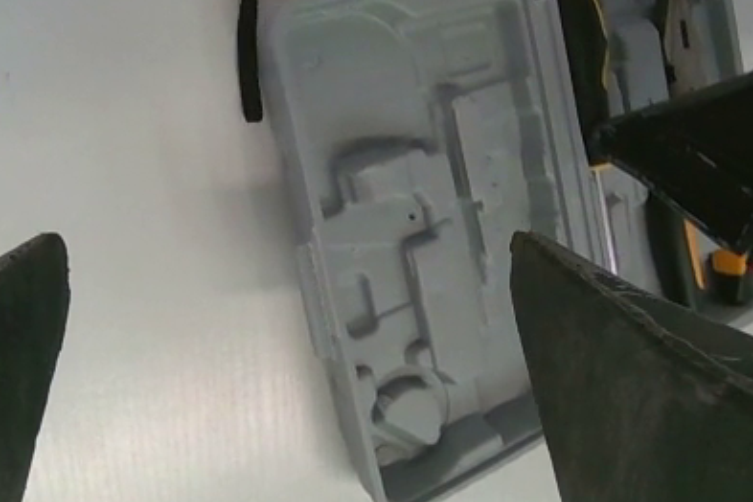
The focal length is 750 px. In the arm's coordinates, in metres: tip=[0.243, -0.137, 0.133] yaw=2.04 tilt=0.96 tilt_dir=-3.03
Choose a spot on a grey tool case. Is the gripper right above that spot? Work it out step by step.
Grey tool case: at (418, 96)
Going straight down, the gripper lands at: (136, 215)
Error right in the picture ~ 0.117 m
Error up in the picture ~ 0.045 m
Picture right, in the arm's axes = (cos(yaw), sin(yaw)) = (cos(2.04), sin(2.04)) = (-0.452, 0.892)
Picture up, in the arm's axes = (-sin(yaw), cos(yaw)) = (-0.892, -0.452)
Move = error right * picture right + error up * picture up = 0.117 * (-0.452, 0.892) + 0.045 * (-0.892, -0.452) = (-0.093, 0.084) m
Target = tip + move = (0.243, -0.137) + (-0.093, 0.084) = (0.150, -0.053) m
Distance to move = sqrt((-0.093)**2 + 0.084**2) = 0.125 m
Lined up (within 0.02 m)? 0.125 >= 0.02, so no
